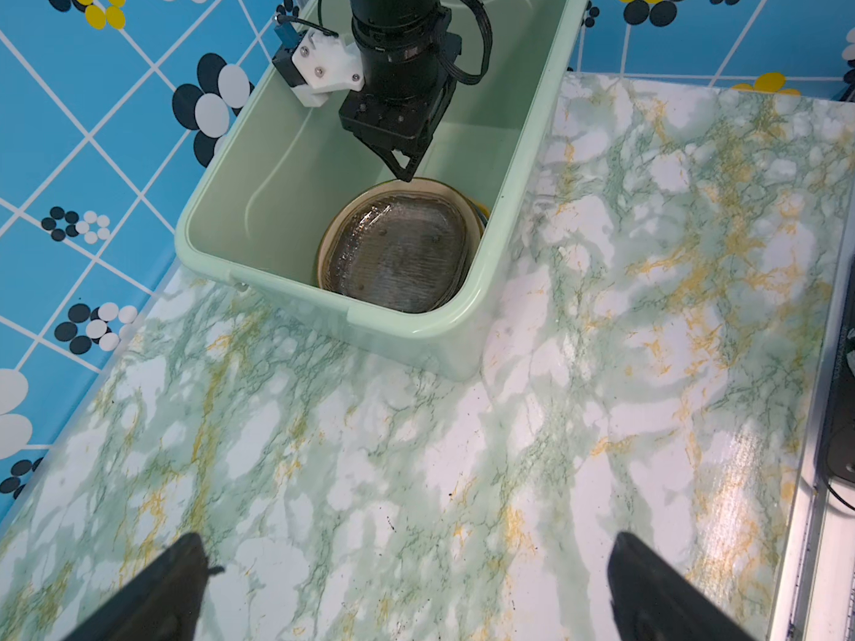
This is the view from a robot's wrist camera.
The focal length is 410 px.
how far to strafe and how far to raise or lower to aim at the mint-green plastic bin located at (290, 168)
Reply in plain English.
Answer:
The sideways and vertical offset from the gripper's axis to the mint-green plastic bin is 10.7 cm to the left and 2.9 cm up.
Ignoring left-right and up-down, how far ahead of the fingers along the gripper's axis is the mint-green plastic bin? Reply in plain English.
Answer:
Moving straight along its axis, the tool tip reaches the level of the mint-green plastic bin after 36.6 cm.
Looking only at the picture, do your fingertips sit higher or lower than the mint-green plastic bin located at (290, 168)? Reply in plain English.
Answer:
In the picture, the fingertips appear lower than the mint-green plastic bin located at (290, 168).
